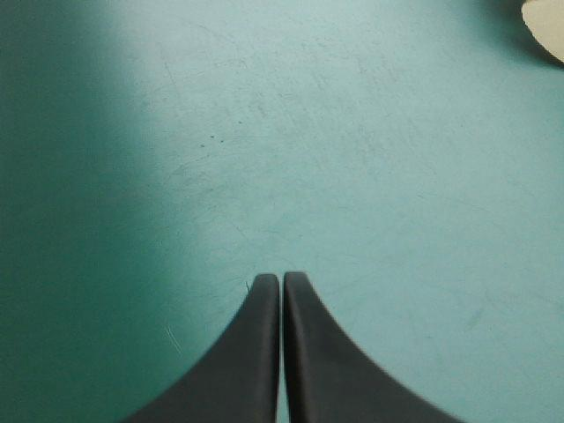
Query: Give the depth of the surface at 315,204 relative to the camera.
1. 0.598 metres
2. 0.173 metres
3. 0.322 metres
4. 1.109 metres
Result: 3.
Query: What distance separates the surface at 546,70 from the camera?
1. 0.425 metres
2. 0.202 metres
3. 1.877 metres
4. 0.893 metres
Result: 1.
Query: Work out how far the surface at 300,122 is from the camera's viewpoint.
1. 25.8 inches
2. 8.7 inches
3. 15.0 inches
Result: 3.
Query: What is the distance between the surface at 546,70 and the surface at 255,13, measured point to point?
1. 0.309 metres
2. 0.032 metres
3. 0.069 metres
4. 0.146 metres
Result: 1.
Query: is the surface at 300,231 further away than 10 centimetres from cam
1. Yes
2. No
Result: 1.
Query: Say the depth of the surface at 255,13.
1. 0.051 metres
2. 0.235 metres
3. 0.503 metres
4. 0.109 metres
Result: 3.
